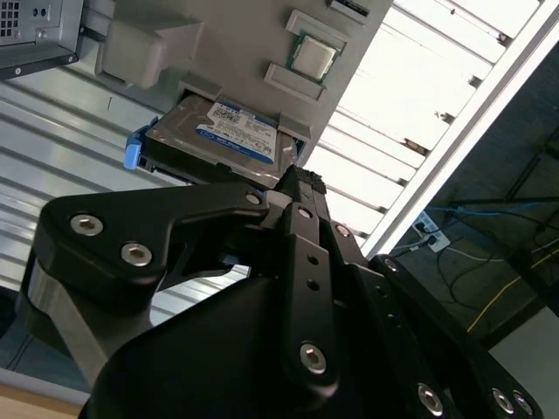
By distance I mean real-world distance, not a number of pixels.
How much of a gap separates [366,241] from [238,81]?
238 millimetres

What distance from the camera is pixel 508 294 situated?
153.5 centimetres

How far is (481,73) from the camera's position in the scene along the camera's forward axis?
0.326 metres

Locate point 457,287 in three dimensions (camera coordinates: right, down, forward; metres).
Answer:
(0.795, 0.358, 1.525)

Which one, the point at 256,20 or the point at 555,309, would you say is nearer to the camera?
the point at 256,20

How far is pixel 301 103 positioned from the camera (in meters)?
0.335

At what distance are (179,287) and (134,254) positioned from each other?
0.425m

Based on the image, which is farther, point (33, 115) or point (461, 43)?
point (33, 115)

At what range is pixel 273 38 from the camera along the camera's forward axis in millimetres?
307

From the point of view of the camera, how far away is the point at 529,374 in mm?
1474

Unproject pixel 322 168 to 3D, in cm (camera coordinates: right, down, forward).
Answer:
(4.8, -4.2, 37.8)

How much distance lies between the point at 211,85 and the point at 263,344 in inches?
11.30

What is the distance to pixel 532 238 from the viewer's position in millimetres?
1355

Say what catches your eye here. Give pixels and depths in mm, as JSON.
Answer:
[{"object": "disk", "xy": [233, 132], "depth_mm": 264}]

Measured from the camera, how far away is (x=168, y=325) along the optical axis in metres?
0.068

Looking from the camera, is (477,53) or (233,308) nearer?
(233,308)

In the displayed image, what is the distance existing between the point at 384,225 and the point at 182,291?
283mm

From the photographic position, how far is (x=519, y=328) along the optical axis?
157.4 centimetres
